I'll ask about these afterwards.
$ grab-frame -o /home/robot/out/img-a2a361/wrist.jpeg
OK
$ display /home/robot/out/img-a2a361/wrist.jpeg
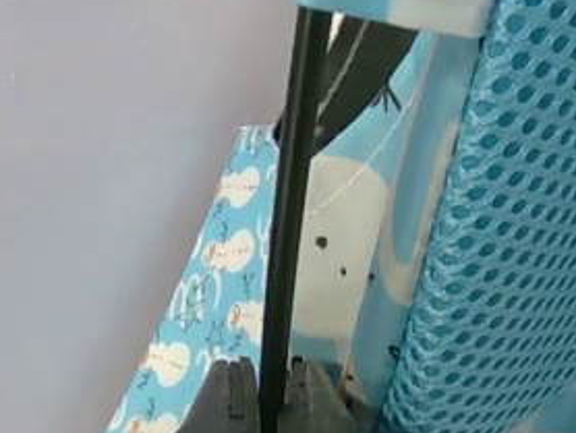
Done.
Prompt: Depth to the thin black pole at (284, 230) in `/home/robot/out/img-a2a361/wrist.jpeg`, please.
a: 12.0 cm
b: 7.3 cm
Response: a

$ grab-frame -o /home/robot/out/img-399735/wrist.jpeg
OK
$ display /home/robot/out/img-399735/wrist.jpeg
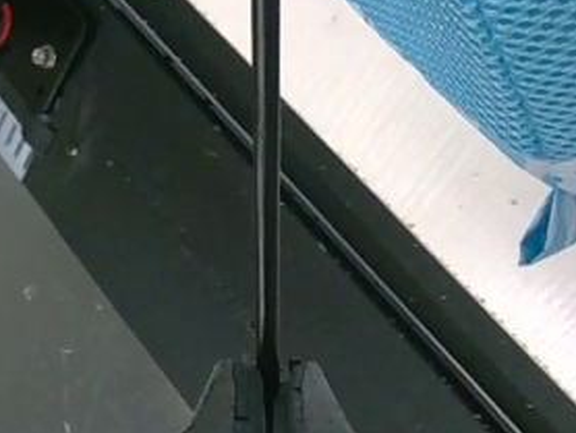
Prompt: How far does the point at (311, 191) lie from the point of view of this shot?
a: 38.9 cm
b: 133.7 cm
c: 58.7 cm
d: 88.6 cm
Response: a

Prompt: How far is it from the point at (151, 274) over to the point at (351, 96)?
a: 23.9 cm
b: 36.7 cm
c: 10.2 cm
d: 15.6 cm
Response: d

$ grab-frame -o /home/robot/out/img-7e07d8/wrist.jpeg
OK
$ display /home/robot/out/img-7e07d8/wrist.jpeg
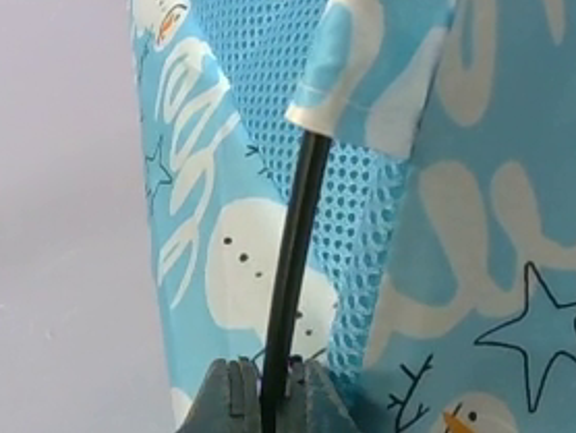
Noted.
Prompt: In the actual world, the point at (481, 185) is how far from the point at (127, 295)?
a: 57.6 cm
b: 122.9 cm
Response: a

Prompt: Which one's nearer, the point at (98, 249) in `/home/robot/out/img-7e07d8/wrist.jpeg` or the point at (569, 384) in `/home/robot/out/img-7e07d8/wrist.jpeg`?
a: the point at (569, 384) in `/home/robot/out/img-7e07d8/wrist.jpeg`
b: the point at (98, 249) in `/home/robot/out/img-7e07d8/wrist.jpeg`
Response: a

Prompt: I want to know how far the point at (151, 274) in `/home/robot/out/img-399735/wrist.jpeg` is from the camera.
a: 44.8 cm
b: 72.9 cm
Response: a

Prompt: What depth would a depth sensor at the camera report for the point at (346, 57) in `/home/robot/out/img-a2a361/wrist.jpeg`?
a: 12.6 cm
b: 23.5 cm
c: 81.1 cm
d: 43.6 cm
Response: a

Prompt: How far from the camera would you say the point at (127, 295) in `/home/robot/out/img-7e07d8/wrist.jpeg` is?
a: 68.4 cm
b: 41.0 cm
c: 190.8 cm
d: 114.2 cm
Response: a

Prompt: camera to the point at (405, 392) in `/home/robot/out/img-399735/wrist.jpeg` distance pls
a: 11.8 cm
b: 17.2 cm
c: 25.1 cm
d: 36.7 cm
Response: d

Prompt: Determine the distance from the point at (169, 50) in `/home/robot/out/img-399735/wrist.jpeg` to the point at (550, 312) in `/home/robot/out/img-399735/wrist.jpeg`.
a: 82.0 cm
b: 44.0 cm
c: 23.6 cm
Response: c

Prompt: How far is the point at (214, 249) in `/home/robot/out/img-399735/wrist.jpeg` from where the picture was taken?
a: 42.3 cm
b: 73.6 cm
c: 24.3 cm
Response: a

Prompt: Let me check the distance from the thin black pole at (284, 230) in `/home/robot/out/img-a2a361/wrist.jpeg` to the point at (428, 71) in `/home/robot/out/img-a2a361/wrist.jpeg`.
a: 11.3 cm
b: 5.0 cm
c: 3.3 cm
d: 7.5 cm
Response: c

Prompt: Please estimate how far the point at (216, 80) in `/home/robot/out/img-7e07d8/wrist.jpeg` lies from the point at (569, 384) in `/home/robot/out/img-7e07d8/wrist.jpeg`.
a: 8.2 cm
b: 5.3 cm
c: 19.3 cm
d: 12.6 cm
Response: d

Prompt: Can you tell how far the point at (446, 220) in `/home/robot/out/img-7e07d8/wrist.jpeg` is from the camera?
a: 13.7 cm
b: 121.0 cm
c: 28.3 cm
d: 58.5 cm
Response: a

